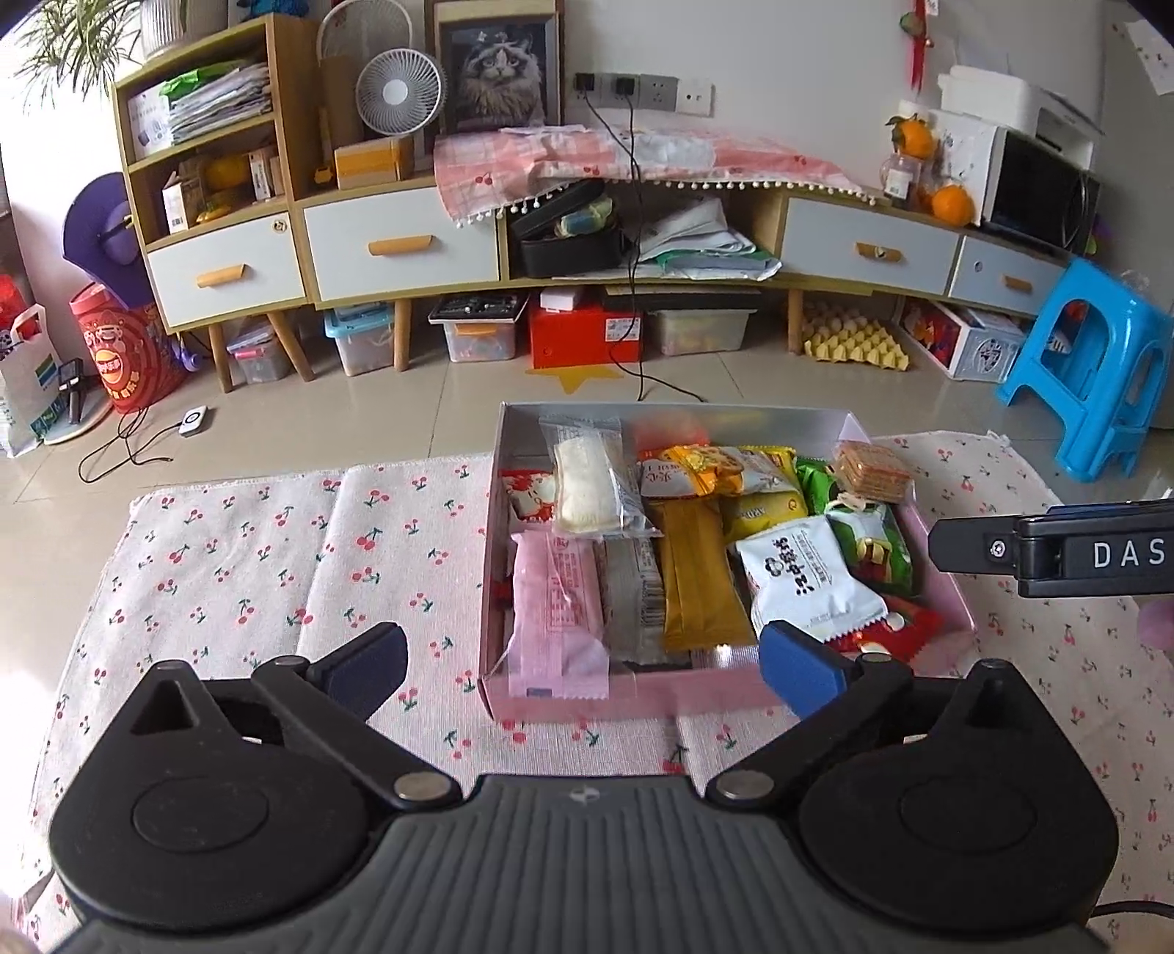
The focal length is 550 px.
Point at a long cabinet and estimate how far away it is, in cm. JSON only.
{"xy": [412, 243], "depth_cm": 87.7}
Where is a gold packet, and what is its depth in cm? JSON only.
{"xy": [698, 579], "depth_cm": 26.0}
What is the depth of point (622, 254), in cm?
96.1
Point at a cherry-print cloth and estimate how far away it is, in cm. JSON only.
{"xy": [293, 557], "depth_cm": 30.9}
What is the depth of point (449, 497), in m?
0.348
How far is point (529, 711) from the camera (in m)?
0.228
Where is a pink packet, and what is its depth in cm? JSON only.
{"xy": [555, 609], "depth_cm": 21.8}
